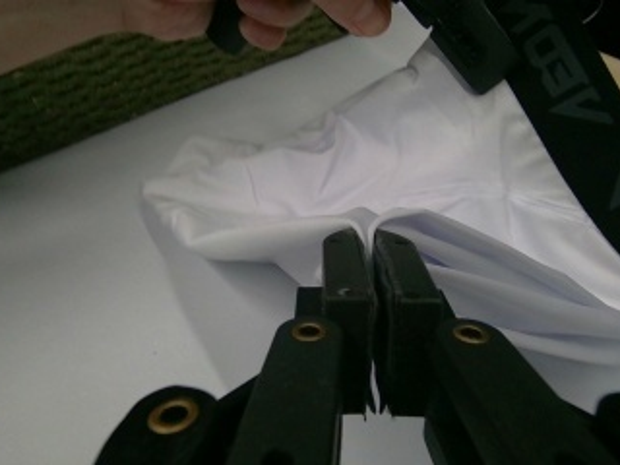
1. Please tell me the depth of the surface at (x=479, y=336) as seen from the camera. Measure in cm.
7
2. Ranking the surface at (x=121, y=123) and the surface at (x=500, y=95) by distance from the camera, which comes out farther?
surface at (x=121, y=123)
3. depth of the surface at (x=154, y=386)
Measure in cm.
19
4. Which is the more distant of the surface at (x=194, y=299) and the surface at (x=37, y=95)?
surface at (x=37, y=95)
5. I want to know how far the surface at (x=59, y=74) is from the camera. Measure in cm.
29
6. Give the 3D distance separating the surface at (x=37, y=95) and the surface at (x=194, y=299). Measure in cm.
19
